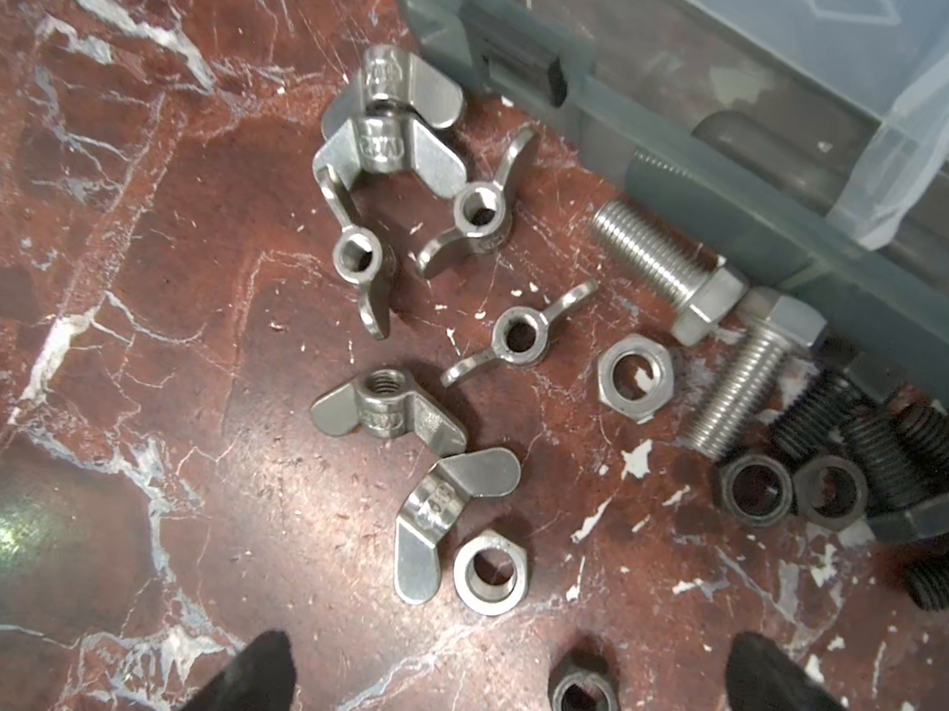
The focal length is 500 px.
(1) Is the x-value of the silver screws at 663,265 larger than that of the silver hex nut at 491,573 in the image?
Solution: yes
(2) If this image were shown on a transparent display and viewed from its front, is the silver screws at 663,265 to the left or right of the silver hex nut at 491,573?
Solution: right
